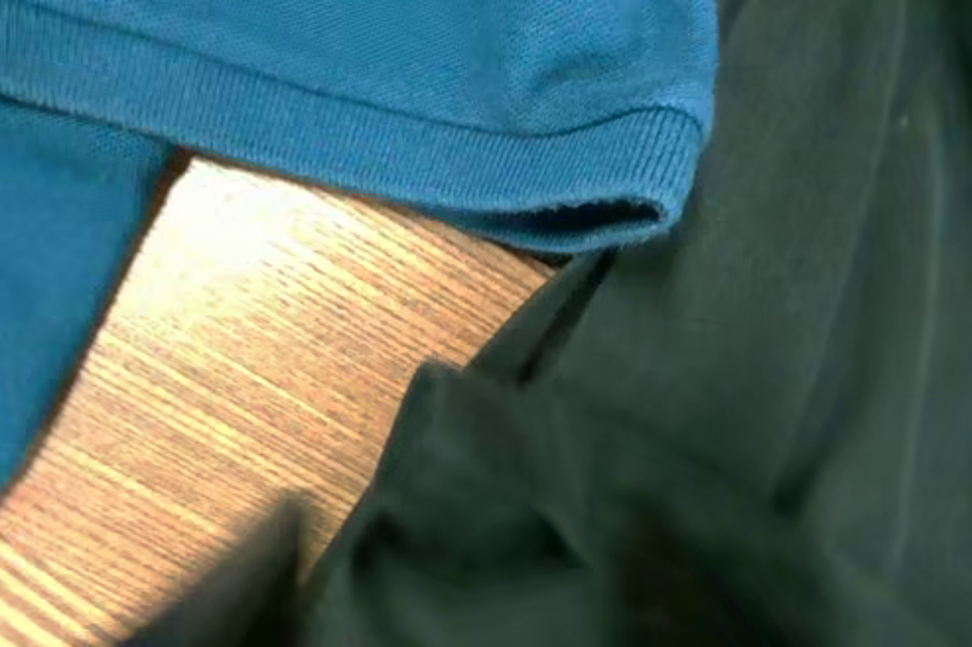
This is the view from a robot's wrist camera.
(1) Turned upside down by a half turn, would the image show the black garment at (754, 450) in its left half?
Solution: yes
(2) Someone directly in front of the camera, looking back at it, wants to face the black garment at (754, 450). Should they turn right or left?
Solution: left
